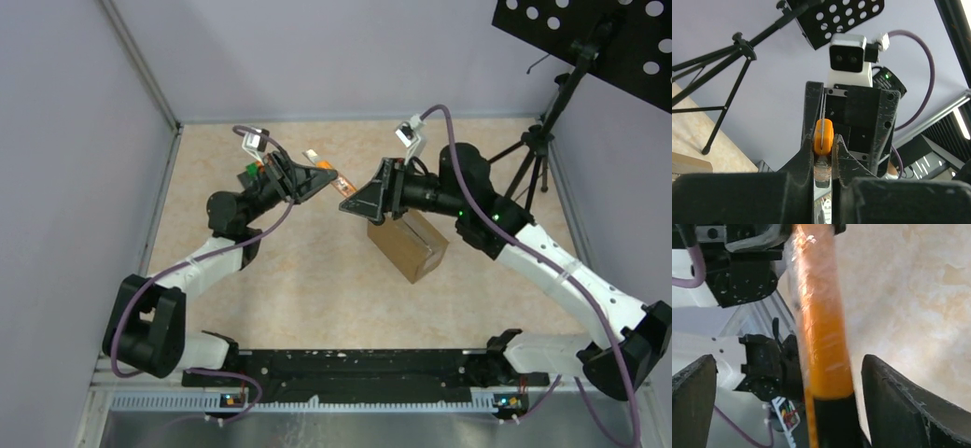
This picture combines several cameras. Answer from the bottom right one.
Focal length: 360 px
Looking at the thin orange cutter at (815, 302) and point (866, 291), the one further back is point (866, 291).
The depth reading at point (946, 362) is 465 mm.
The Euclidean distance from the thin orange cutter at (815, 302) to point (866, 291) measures 478 mm.
